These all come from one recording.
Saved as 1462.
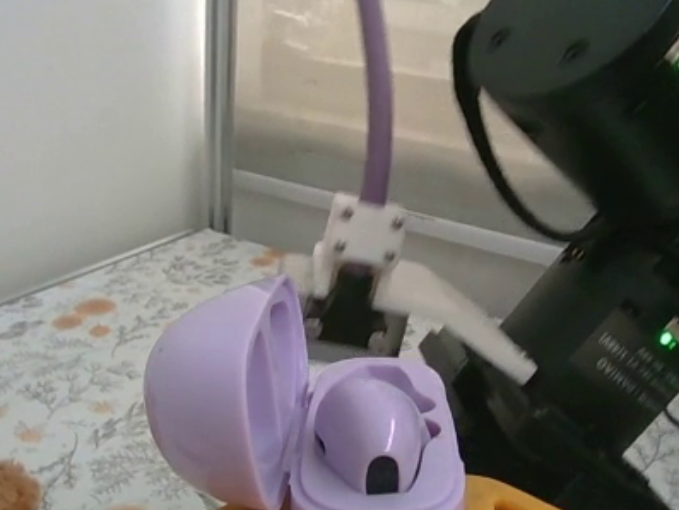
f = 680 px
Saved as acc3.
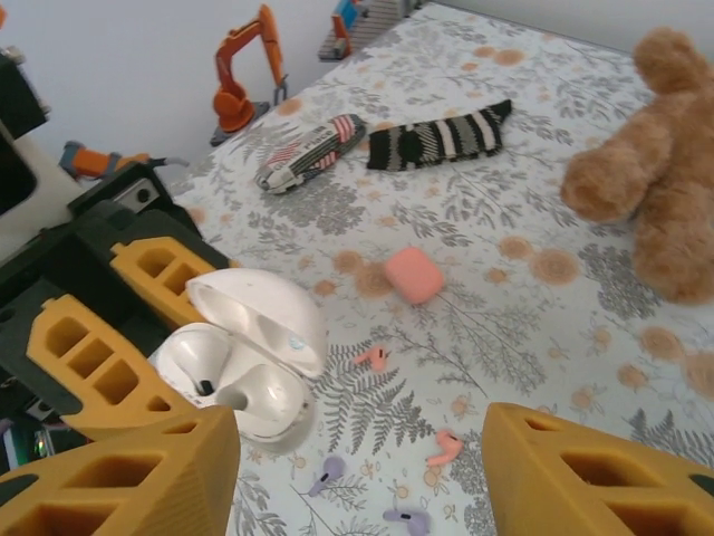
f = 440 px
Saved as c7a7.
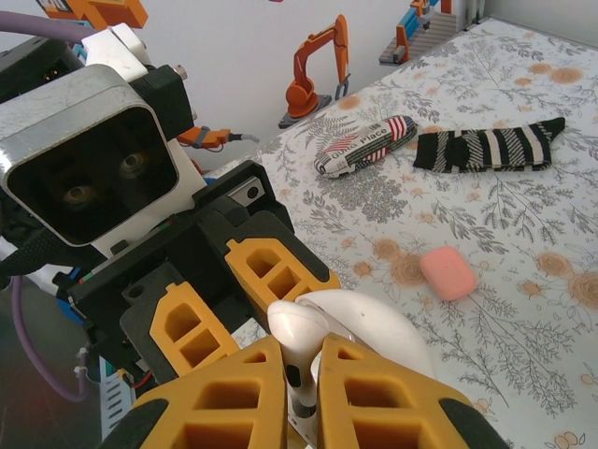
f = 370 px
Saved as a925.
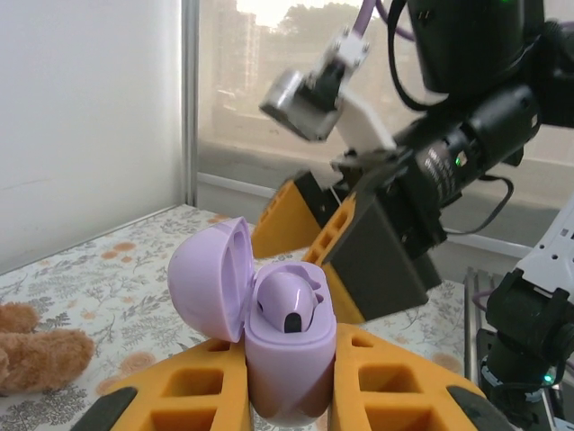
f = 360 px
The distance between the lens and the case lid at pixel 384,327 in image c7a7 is 0.097 metres.
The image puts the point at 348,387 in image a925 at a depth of 0.063 metres.
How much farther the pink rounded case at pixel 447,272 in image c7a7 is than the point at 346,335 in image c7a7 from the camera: 0.291 metres.
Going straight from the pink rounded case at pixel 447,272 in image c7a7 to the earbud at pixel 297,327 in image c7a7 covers 0.340 metres.
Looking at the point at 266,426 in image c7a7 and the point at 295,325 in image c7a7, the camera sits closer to the point at 266,426 in image c7a7.
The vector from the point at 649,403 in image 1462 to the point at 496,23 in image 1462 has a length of 0.119 metres.
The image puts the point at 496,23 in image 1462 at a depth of 0.178 metres.
